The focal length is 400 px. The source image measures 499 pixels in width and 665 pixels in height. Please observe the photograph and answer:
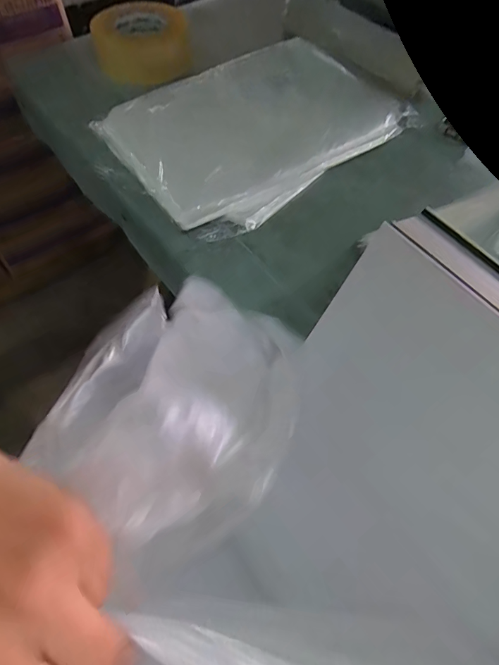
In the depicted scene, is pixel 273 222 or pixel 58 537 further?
pixel 273 222

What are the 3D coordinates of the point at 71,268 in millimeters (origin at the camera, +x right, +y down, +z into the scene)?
(-611, -221, 1369)

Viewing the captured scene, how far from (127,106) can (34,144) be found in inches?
28.09

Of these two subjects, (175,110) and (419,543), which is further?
(175,110)

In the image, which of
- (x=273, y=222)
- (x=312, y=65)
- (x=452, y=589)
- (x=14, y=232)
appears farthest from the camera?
(x=14, y=232)

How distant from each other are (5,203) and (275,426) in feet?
4.52

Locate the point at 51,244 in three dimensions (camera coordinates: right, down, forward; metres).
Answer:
(-0.610, -0.270, 1.225)

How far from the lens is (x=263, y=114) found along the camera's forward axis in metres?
0.52

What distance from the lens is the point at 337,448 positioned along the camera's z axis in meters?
0.28

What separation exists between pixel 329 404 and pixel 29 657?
0.21m

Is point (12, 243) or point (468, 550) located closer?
point (468, 550)

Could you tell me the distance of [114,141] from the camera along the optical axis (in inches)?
19.68

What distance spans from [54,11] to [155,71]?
74.2 centimetres

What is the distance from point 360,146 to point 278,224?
175mm

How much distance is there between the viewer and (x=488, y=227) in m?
0.33

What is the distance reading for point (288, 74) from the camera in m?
0.58

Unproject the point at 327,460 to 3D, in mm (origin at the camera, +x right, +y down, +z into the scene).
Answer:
(54, 89, 279)

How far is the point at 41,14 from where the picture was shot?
1.02 m

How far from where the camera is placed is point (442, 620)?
235 millimetres

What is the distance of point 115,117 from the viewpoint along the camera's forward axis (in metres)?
0.52

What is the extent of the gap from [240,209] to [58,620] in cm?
39.6

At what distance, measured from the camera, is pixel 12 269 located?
1267 mm

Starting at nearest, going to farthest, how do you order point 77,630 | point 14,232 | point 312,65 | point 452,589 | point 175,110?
point 77,630
point 452,589
point 175,110
point 312,65
point 14,232
